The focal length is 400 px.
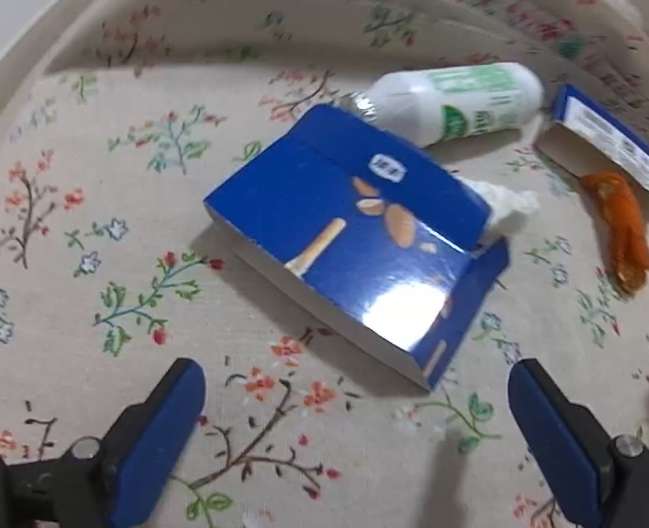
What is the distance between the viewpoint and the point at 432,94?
6.31 inches

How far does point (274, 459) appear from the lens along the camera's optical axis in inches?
4.61

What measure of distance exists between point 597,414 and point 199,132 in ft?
0.724

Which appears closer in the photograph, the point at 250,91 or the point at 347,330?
the point at 347,330

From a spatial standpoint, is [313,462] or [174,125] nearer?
[313,462]

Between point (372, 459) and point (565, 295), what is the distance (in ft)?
0.371

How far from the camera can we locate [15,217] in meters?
0.142

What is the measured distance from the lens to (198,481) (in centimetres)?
11.0

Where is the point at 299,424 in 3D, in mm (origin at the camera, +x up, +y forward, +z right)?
(-52, 124, -9)

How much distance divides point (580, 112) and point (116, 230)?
25.5 centimetres

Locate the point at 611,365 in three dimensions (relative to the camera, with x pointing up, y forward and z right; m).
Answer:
(-0.048, 0.145, 0.130)

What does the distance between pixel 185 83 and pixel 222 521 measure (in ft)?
0.658

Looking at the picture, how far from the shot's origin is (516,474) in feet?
0.395

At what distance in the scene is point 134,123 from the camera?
17.4cm

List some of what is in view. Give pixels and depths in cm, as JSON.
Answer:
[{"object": "smaller blue box", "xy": [606, 139], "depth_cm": 18.7}, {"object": "large blue snack box", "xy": [364, 244], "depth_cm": 13.5}, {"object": "orange wrapper", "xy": [622, 224], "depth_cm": 16.4}, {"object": "crumpled white tissue", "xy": [509, 205], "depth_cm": 15.4}]

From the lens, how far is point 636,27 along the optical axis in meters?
0.176

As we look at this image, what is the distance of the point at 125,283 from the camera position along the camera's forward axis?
138mm

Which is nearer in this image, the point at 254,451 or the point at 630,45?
the point at 254,451
